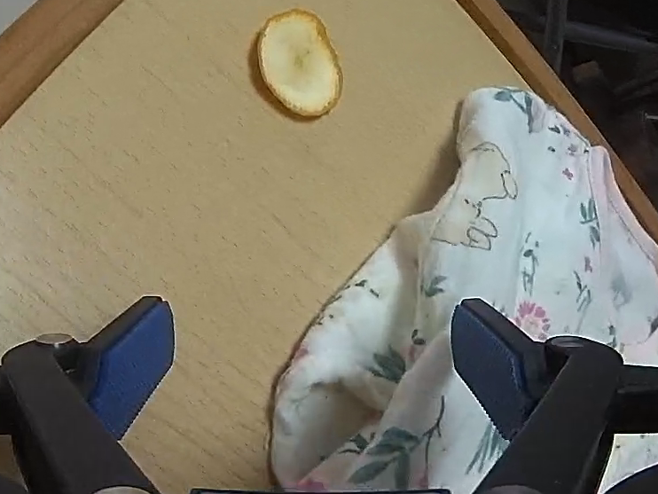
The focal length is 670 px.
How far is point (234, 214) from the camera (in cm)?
19.2
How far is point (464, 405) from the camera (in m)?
0.173
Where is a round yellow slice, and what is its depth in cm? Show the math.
Location: (299, 64)
Edges: (282, 11), (311, 119)
Size in pixels = √((311 - 282)² + (119 - 11)²) = 112 px
Physical size ≈ 3.8 cm
Distance = focal length · physical size / size in pixels = 670 · 3.8 / 112 = 22.7 cm
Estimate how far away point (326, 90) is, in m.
0.227
